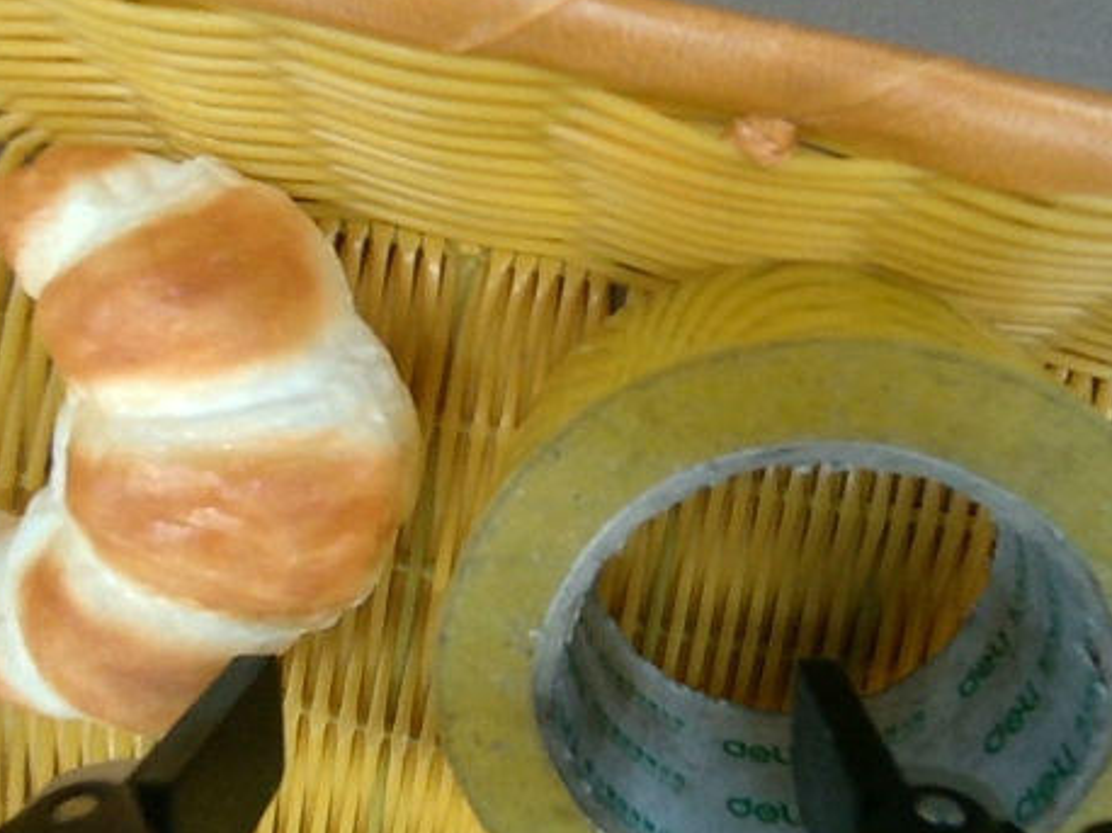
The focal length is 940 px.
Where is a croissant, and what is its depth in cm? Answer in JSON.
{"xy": [200, 431], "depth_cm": 13.6}
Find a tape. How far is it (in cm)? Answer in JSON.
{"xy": [858, 397], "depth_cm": 12.1}
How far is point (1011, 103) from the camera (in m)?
0.12
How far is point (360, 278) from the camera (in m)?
0.18
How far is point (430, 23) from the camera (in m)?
0.12
